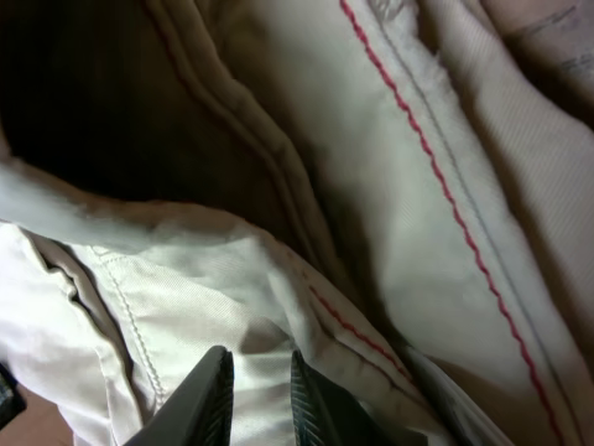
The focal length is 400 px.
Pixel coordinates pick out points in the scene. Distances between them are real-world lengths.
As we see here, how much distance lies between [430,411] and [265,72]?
0.084 m

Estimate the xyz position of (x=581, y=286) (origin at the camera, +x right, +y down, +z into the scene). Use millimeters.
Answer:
(47, 10, 70)

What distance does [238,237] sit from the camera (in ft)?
0.292

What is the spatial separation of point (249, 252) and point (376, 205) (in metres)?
0.029

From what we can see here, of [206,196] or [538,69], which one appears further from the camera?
[206,196]

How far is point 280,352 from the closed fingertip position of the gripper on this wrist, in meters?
0.023

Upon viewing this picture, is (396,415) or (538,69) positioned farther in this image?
(396,415)

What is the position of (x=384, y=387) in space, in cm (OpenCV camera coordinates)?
(1.9, 3.5, 8.8)

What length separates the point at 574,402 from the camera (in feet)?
0.245

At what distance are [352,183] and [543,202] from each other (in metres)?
0.035

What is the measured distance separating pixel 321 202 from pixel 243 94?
0.104 feet

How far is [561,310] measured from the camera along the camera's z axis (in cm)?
7.3

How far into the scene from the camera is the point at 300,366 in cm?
8.2

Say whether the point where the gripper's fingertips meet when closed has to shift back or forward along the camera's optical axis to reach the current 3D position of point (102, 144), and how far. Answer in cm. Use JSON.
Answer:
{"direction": "forward", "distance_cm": 2.5}

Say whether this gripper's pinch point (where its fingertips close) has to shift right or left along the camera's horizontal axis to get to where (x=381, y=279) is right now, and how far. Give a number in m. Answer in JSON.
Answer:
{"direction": "right", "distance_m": 0.027}

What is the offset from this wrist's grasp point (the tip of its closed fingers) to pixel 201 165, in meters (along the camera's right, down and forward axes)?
(-0.017, -0.050, 0.012)

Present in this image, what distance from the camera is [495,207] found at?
7.1 centimetres

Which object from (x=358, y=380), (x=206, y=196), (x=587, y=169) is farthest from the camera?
(x=206, y=196)

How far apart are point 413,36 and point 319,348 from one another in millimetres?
62

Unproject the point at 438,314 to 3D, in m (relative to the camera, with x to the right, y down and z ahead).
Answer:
(0.029, 0.018, 0.084)

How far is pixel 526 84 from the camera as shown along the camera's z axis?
66 millimetres

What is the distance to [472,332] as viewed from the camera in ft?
0.265

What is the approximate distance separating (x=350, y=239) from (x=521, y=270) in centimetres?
3.5

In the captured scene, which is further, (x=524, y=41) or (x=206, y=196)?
(x=206, y=196)

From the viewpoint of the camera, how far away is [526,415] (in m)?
0.080

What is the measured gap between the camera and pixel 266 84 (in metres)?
0.094

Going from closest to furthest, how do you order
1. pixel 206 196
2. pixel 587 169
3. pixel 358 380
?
pixel 587 169 → pixel 358 380 → pixel 206 196
